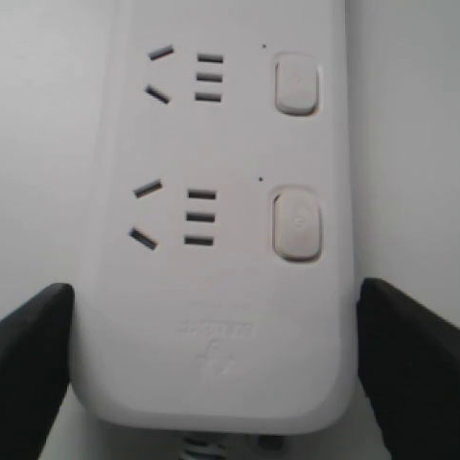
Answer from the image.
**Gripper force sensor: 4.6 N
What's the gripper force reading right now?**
4.6 N

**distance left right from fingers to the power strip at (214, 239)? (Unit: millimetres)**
Probably 1 mm to the left.

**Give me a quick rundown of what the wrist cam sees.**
A white power strip fills the middle of the view, with two groups of socket slots on the left and a rocker switch beside each group. Dark gripper fingers sit on either side of its lower end. The background is a plain pale surface.

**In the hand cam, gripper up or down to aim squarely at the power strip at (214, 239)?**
I'd say up.

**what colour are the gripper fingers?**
Black

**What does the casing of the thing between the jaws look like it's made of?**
It looks like smooth moulded plastic.

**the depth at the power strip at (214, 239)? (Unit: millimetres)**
Around 115 mm.

